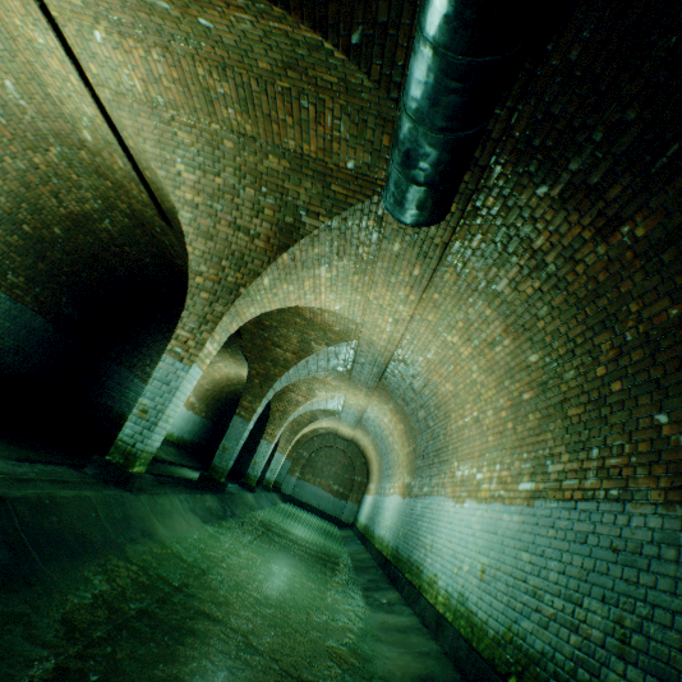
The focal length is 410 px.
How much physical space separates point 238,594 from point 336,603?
195 cm

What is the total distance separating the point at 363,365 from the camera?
1063 centimetres

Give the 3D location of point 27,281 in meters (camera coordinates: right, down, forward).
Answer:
(-6.63, -1.26, 8.24)

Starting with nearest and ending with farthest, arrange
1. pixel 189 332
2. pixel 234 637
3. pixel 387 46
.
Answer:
pixel 387 46 < pixel 234 637 < pixel 189 332

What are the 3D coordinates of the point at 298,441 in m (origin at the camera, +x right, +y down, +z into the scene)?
(-2.62, 5.97, 24.26)

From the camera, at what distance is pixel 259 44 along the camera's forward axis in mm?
3616

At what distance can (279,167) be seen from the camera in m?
5.10

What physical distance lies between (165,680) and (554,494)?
12.2 ft

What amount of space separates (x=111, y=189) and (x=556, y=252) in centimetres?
751

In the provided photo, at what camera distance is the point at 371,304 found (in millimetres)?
7366

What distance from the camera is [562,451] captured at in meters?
4.33

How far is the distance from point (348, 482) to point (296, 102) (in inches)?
905

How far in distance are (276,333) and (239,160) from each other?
553 cm

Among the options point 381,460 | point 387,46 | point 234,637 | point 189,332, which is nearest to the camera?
point 387,46

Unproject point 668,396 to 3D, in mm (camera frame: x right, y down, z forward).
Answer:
(2374, 403, 3132)

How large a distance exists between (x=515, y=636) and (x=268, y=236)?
17.4 feet

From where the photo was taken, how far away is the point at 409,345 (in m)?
8.48

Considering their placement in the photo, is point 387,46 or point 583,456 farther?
point 583,456

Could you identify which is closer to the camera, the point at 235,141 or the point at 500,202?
the point at 500,202

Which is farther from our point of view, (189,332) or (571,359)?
(189,332)

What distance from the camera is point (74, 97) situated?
5323mm

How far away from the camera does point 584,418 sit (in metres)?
4.10

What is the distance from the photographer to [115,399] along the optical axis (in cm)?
1307
